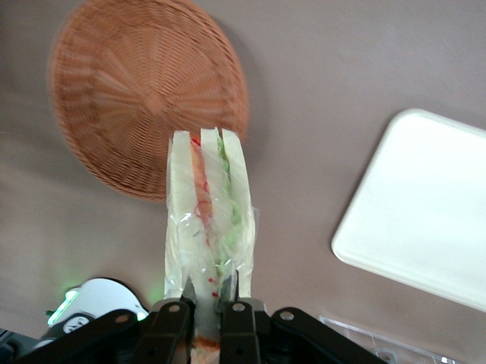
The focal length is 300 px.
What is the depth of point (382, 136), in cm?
43.4
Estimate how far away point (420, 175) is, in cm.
44.3
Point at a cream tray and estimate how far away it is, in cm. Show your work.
Pixel: (421, 211)
Edges: (405, 284), (462, 123)
Size in pixels = √((462 − 405)² + (284 − 123)²) = 171 px
Physical size ≈ 27.7 cm
Depth = focal length × physical size / size in pixels = 300 × 27.7 / 171 = 48.6 cm
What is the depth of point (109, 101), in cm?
46.5
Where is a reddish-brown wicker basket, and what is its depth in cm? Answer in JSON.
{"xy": [136, 83], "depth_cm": 44.9}
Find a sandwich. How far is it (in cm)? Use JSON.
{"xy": [207, 211], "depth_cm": 14.6}
